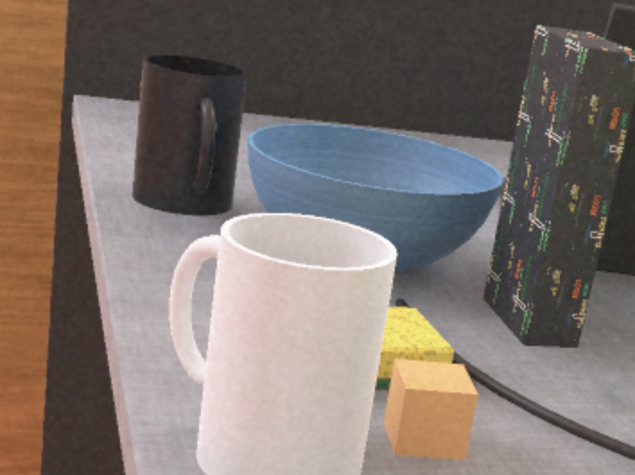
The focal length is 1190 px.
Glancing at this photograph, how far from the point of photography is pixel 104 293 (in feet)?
2.486

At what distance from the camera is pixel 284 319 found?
0.497m

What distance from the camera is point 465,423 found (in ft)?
1.889

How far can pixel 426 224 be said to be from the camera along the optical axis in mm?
793

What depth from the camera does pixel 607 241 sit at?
2.992 feet

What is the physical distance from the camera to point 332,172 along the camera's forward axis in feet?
3.098

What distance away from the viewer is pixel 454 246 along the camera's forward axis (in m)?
0.830
